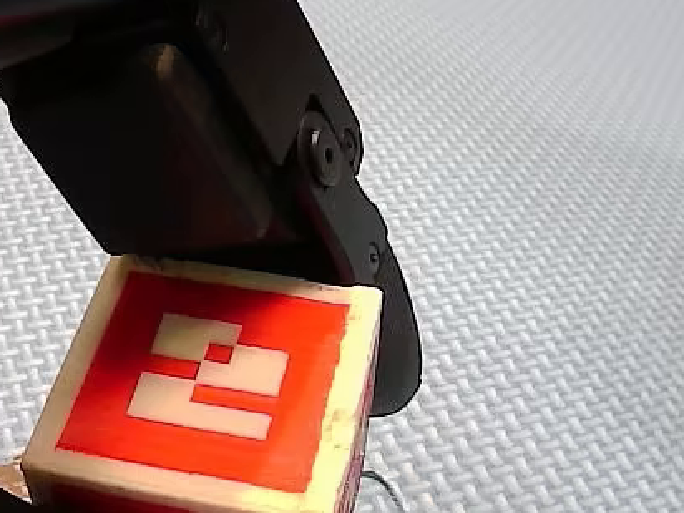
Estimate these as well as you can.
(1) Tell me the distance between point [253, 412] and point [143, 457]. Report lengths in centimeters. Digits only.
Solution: 1.2
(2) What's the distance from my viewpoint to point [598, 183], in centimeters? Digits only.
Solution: 27.8
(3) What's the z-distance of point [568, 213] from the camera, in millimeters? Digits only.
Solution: 262
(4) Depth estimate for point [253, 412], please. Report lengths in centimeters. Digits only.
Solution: 11.4
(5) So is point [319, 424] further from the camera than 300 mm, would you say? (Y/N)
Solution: N
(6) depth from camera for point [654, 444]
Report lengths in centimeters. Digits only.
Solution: 20.0
